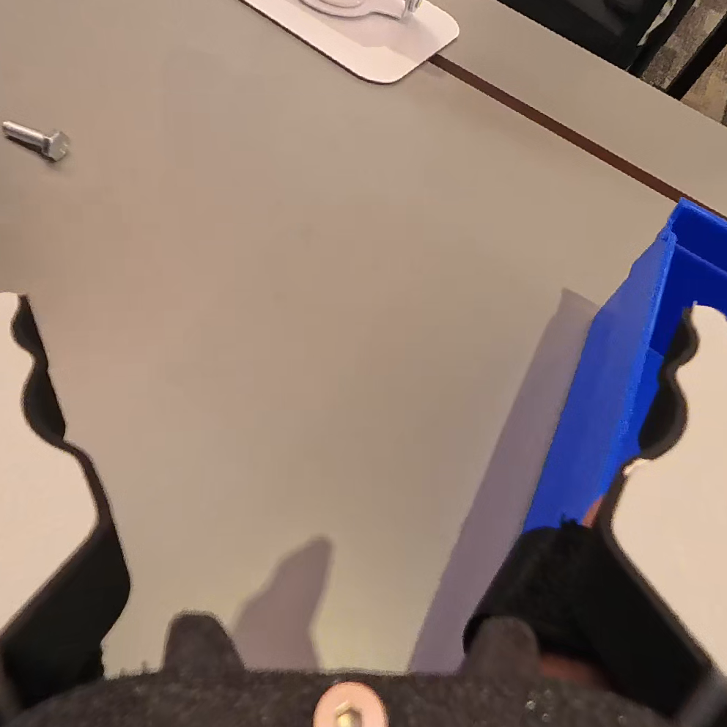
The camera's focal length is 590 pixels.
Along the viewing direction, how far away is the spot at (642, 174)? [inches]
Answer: 20.6 inches
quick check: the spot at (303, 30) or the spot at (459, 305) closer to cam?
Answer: the spot at (459, 305)
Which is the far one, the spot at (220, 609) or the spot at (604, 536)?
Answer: the spot at (220, 609)
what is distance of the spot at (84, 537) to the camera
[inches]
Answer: 2.7 inches
